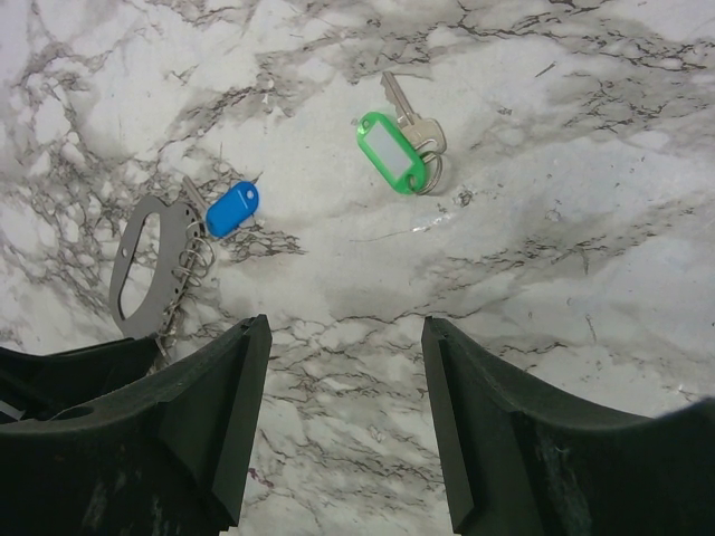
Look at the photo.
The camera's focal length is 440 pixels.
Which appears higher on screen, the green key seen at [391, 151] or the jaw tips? In the camera image, the green key seen at [391, 151] appears higher than the jaw tips.
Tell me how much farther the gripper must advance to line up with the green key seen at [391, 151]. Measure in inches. The remaining forward travel before the fingers are even with the green key seen at [391, 151] is 4.4 inches.
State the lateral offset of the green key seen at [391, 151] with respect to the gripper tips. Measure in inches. Laterally, the green key seen at [391, 151] lies away from the gripper tips by 0.9 inches to the right.
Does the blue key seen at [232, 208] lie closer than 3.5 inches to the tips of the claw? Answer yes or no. no
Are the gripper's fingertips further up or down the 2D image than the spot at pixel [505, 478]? The gripper's fingertips are further up in the 2D image.
